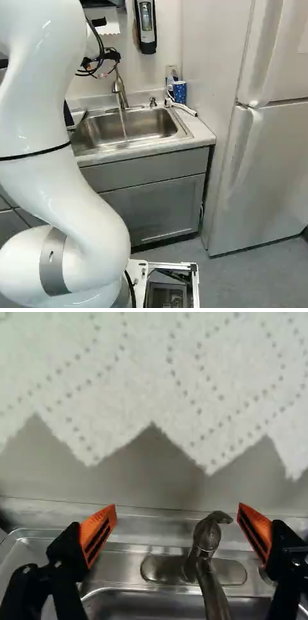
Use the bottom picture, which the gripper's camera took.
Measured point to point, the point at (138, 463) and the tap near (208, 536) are 7 inches apart.
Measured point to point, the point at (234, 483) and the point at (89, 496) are 14 inches apart.
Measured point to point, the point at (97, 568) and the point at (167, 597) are 7 inches apart.
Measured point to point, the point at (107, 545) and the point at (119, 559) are 2 inches apart.
